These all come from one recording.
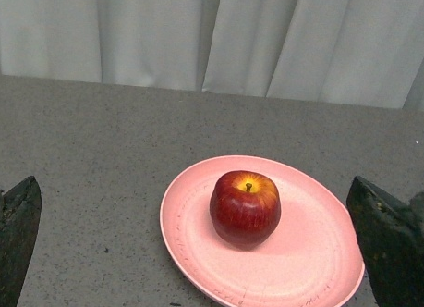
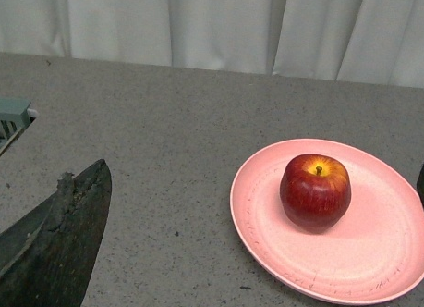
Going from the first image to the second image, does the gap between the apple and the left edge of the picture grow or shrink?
grow

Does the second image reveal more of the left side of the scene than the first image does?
yes

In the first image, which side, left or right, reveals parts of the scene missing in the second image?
right

